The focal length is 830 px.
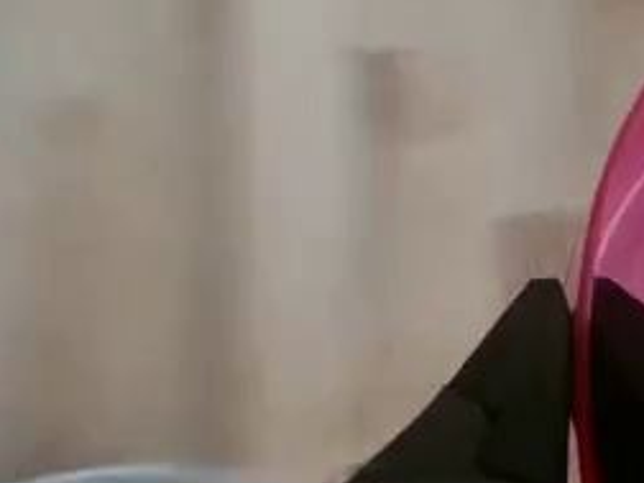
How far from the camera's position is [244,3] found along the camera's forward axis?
30.4 cm

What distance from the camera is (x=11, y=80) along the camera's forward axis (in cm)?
30.0

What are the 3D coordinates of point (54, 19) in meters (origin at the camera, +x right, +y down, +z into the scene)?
(-0.089, -0.076, 0.303)

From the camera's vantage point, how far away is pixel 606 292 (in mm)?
95

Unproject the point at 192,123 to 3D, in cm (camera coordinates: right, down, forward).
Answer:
(-4.2, -4.0, 29.7)

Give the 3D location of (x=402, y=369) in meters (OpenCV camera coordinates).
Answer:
(0.028, 0.043, 0.284)

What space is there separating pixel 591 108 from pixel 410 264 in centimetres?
9.0

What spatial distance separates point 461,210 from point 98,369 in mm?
127

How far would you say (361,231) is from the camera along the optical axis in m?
0.291

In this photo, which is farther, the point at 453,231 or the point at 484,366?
the point at 453,231

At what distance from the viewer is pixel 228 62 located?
0.301 metres

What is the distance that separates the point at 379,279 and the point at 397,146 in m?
0.047

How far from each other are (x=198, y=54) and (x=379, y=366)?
0.408 feet

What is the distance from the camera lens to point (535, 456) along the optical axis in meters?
0.062

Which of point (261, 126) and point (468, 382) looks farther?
point (261, 126)

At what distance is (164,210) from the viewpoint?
0.293 metres

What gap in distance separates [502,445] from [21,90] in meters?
0.268

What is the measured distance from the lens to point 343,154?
11.63 inches

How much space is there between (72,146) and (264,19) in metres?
0.077

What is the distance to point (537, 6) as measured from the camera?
0.304 m

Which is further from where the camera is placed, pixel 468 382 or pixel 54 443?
pixel 54 443
